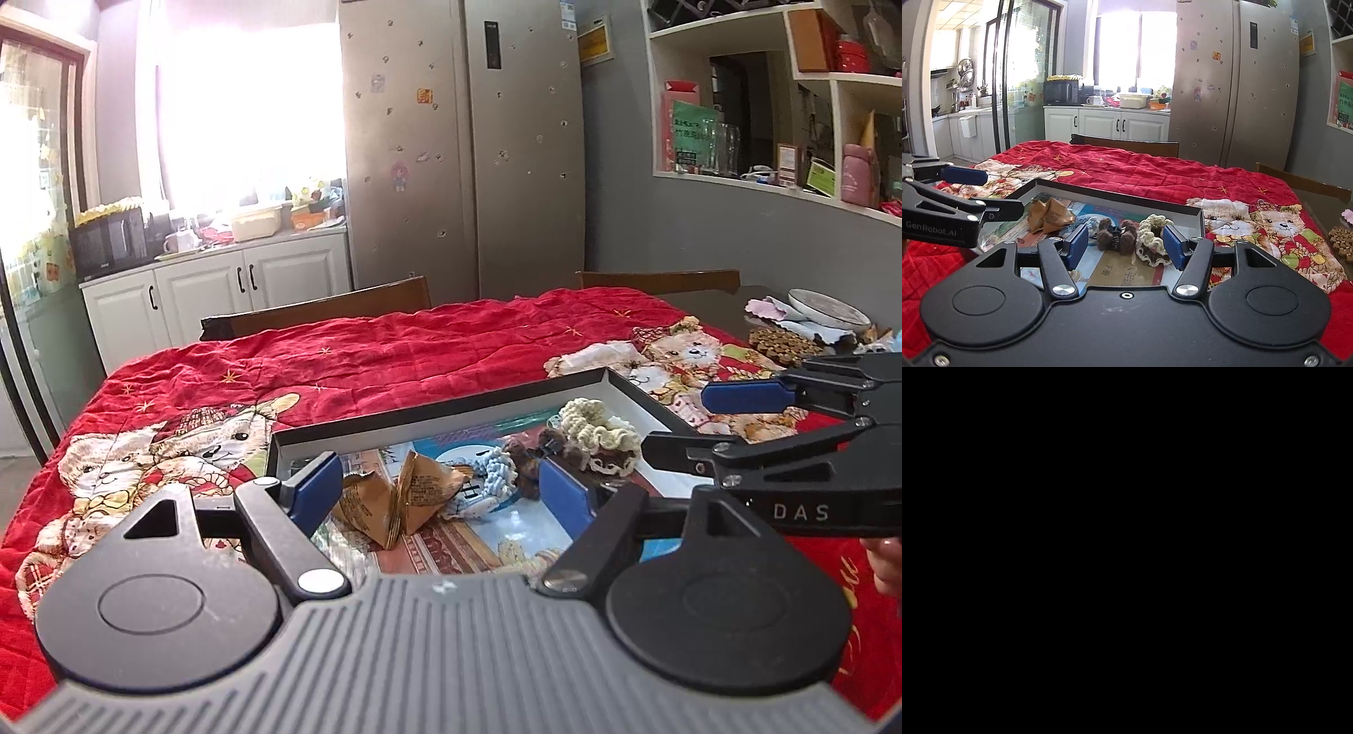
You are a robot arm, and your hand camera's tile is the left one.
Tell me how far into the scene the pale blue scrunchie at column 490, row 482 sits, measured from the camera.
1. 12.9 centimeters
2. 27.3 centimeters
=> 2
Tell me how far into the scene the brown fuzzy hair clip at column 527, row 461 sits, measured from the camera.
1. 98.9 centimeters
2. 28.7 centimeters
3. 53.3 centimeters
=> 2
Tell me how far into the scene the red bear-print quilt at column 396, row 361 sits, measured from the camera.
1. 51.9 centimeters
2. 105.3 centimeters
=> 1
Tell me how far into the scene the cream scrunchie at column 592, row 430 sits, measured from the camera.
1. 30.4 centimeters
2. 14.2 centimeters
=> 1
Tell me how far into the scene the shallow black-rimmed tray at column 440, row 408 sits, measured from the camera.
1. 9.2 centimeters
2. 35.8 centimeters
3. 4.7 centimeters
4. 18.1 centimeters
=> 2
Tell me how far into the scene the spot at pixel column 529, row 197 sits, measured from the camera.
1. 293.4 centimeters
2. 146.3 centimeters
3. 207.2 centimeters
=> 2
